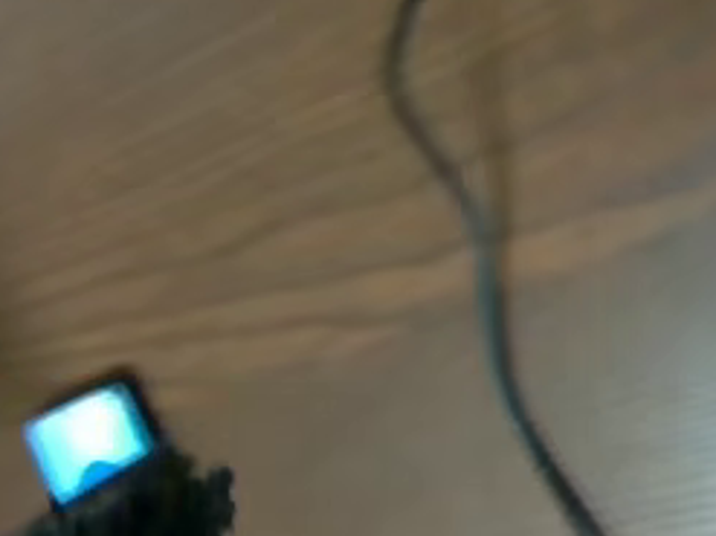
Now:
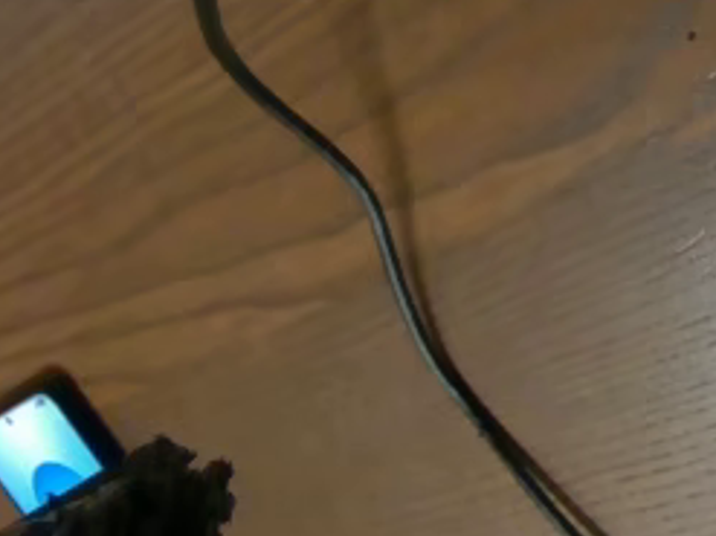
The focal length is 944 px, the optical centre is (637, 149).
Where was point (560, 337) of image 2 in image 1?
[628, 380]
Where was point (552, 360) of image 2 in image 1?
[616, 402]
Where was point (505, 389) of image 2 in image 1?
[566, 426]
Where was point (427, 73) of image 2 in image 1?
[544, 123]
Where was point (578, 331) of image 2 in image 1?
[645, 376]
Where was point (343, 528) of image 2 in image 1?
out of view
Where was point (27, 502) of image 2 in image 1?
[68, 499]
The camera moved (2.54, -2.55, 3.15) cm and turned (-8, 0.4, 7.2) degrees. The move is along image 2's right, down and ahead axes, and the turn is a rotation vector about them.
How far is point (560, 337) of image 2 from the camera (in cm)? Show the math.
Same point in image 1: (628, 380)
Lens distortion: small
Without the rotation = (628, 380) rotated by (8, -0.4, -7.2) degrees = (642, 244)
Parallax in y = 244 - 337 = -93 px
Pixels from centre = 244 - 149 = 95 px
Depth = (focal length * move down - pixels from centre * move ahead) / parallax = (944 * (-2.55) - 95 * 3.15) / (-93) = (-2407.2 - 299.25) / (-93) = -2706.45 / (-93) = 29.1 cm
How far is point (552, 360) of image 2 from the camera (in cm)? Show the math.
Same point in image 1: (616, 402)
Lens distortion: small
Without the rotation = (616, 402) rotated by (8, -0.4, -7.2) degrees = (633, 266)
Parallax in y = 266 - 360 = -94 px
Pixels from centre = 266 - 149 = 117 px
Depth = (focal length * move down - pixels from centre * move ahead) / parallax = (944 * (-2.55) - 117 * 3.15) / (-94) = (-2407.2 - 368.55) / (-94) = -2775.75 / (-94) = 29.5 cm
